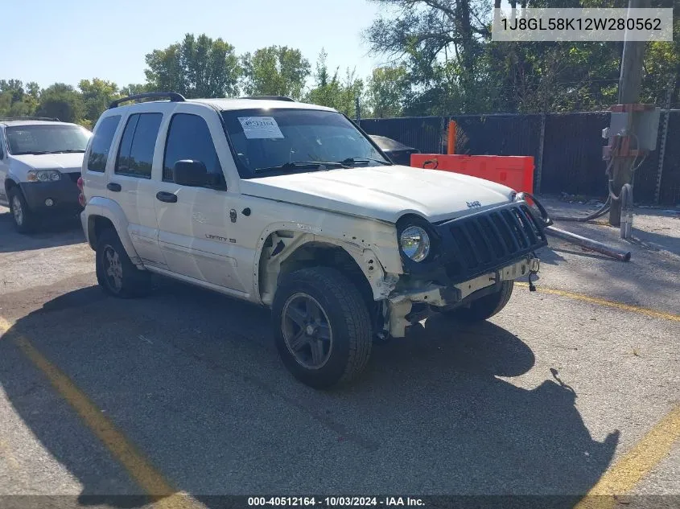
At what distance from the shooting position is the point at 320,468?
3205 millimetres

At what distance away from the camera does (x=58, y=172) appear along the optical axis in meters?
10.3

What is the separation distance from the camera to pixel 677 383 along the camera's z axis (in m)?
4.07

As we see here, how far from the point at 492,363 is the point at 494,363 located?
0.08 feet

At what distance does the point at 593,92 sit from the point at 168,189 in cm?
1852

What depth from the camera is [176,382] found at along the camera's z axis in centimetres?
432

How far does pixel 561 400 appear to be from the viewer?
3.87m

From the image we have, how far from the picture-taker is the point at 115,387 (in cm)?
426

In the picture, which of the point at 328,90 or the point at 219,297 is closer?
the point at 219,297

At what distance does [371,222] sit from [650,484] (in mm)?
2053

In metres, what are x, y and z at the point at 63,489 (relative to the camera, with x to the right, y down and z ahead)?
(-1.44, 1.22, 3.07)

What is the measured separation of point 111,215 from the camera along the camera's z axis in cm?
596

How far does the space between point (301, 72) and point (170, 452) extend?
42.8 metres

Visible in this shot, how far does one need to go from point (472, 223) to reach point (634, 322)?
2.29 metres

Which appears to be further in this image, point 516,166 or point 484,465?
point 516,166

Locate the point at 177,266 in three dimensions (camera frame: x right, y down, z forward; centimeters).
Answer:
(-147, 11, 533)

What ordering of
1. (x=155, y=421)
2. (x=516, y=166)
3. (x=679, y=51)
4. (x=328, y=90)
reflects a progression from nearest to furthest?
(x=155, y=421)
(x=516, y=166)
(x=679, y=51)
(x=328, y=90)

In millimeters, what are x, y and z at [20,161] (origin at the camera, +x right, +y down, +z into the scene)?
(-5702, -1666, 10547)

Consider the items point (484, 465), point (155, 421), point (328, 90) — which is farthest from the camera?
point (328, 90)

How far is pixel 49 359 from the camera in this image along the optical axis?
4.84m

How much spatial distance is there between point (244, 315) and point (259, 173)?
178 cm

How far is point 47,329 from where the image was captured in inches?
219

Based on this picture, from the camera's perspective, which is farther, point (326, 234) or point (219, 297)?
point (219, 297)
